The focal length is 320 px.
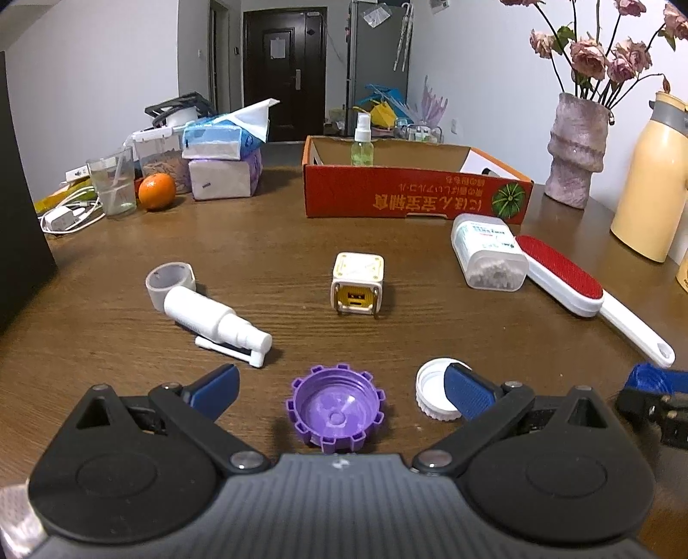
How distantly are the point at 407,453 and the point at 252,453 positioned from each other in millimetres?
132

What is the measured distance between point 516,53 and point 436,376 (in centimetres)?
148.6

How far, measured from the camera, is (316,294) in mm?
284

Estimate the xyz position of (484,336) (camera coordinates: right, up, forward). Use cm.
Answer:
(11.6, -4.1, 24.3)

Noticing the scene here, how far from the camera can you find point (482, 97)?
134.2 centimetres

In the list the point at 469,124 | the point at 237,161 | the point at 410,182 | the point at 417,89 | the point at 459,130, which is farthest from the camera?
the point at 417,89

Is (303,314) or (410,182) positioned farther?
(410,182)

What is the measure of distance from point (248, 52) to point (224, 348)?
192.55 inches

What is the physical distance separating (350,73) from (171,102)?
103.94 inches

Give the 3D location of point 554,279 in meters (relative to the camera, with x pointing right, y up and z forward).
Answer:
(0.215, 0.008, 0.276)

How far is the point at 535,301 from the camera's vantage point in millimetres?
282

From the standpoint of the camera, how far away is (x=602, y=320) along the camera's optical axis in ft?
0.84

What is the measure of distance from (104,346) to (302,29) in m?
4.87

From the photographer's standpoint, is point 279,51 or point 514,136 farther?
point 279,51

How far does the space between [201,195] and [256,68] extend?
4508 mm

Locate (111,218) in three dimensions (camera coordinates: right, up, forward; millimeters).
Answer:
(-391, 116, 434)

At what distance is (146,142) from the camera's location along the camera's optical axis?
17.17 inches

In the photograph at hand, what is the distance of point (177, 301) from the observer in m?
0.23

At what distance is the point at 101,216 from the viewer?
0.44 m

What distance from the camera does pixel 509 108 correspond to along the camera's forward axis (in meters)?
1.13

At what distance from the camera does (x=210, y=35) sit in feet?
8.05

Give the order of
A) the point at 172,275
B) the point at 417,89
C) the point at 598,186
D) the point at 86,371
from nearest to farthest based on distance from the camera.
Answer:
1. the point at 86,371
2. the point at 172,275
3. the point at 598,186
4. the point at 417,89

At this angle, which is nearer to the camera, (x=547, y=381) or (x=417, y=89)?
(x=547, y=381)
